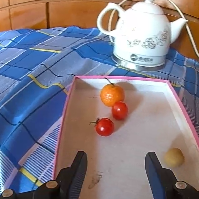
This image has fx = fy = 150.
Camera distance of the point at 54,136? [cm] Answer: About 22 cm
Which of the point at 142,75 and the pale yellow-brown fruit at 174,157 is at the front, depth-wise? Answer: The pale yellow-brown fruit at 174,157
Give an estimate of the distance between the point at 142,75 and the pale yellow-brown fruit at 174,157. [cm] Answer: About 23 cm
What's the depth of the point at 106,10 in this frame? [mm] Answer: About 348 mm
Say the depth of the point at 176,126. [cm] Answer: About 23 cm
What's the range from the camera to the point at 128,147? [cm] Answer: About 20 cm
